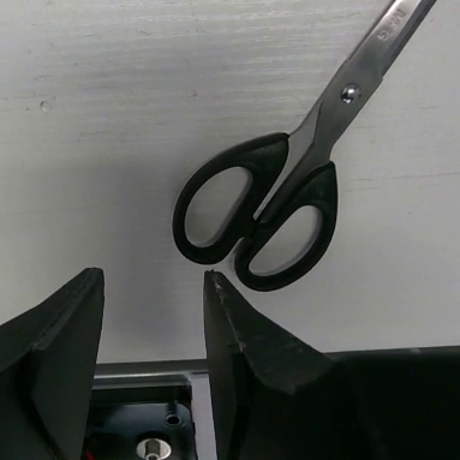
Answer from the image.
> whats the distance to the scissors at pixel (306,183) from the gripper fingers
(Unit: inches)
2.9 inches
